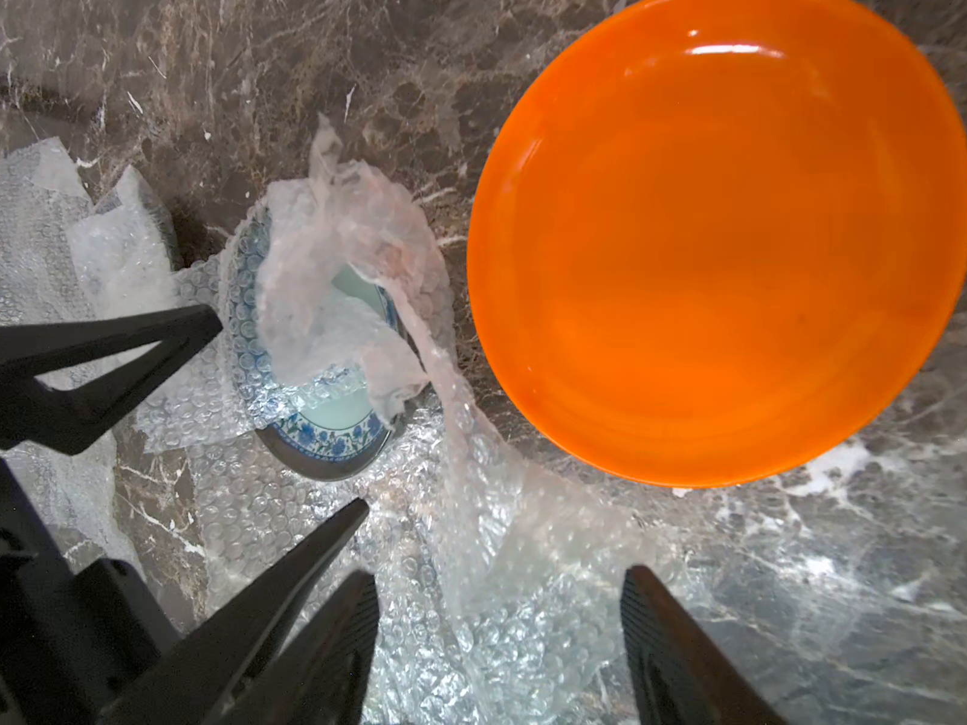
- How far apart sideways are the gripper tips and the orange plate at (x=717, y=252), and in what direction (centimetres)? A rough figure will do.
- Lining my fingers up with the orange plate at (x=717, y=252) takes a sideways move of 7 centimetres to the right.
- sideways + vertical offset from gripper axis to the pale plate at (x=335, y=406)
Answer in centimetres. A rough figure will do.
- The sideways and vertical offset from the gripper's axis to the pale plate at (x=335, y=406) is 10 centimetres to the left and 5 centimetres down.
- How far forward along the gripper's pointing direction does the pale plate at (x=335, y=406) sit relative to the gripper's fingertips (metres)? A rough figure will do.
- Projected onto the approach axis, the distance from the fingertips to the pale plate at (x=335, y=406) comes to 0.15 metres.
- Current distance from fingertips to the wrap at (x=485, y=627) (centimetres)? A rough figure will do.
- Right now, the wrap at (x=485, y=627) is 15 centimetres from the gripper tips.
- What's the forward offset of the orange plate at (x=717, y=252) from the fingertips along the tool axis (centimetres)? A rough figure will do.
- The forward offset of the orange plate at (x=717, y=252) from the gripper's fingertips along the gripper's axis is 8 centimetres.
